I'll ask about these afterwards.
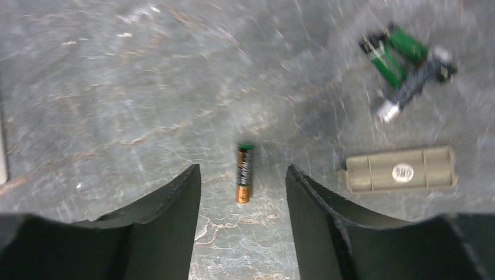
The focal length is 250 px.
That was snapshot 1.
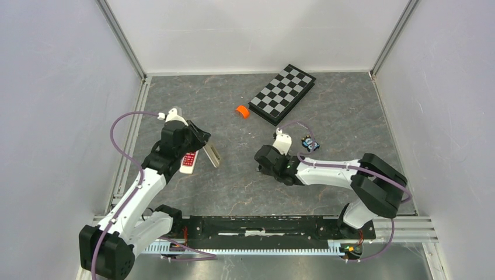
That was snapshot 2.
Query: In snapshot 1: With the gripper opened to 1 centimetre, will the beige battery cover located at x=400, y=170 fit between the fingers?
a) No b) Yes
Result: a)
